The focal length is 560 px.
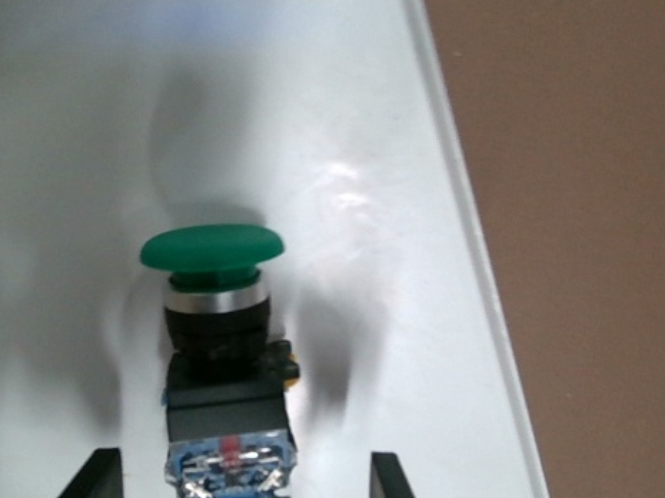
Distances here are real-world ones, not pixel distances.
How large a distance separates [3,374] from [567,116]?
10.03 inches

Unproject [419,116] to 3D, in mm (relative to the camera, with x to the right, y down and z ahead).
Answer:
(31, -48, 205)

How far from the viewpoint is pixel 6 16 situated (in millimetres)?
165

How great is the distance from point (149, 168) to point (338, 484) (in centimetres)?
13.9

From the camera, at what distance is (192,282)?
0.164m

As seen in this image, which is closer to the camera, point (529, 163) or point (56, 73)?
point (56, 73)

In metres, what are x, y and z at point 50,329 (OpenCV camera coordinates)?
(-0.096, 0.028, 0.180)

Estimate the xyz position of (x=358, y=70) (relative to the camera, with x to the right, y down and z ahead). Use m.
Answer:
(0.008, -0.061, 0.195)

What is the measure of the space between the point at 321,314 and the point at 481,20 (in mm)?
146

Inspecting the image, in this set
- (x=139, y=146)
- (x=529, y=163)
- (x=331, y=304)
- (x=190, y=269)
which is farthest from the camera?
(x=529, y=163)

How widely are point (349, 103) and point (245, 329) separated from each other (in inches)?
3.42

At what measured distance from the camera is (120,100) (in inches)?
6.91

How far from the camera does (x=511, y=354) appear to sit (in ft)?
0.834

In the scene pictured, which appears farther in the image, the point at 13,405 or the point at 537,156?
the point at 537,156

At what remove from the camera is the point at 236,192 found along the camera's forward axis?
0.618 feet

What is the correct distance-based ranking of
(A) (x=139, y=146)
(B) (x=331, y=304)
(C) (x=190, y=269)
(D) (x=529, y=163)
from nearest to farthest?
(C) (x=190, y=269)
(A) (x=139, y=146)
(B) (x=331, y=304)
(D) (x=529, y=163)

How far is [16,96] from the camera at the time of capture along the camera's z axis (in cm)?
16.9

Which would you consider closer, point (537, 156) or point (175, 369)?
point (175, 369)

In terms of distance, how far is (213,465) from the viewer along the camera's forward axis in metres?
0.158

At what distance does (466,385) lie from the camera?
8.83 inches

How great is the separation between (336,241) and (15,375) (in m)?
0.122

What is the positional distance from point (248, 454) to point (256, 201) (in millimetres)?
83

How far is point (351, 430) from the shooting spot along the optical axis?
21.3 cm
